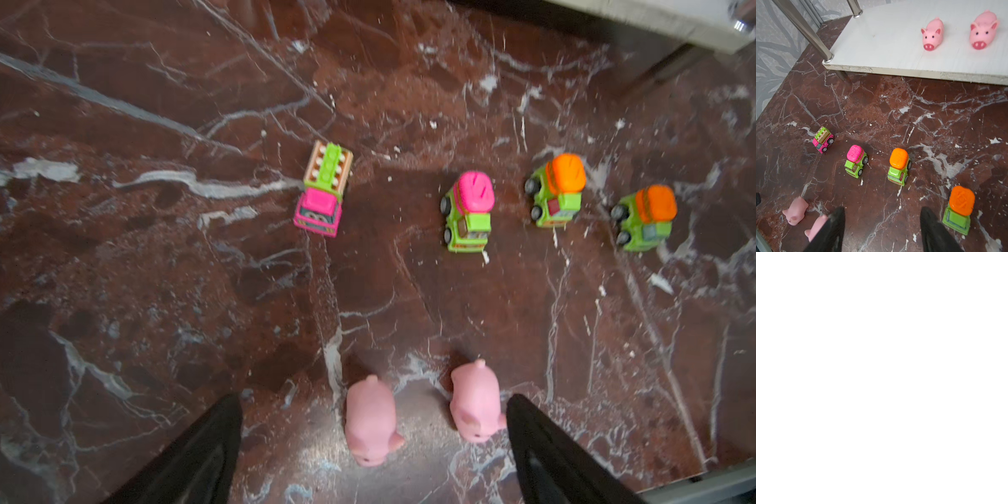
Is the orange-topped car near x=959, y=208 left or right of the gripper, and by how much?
About 9.5 cm right.
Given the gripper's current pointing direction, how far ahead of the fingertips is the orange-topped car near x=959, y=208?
5.2 cm more.
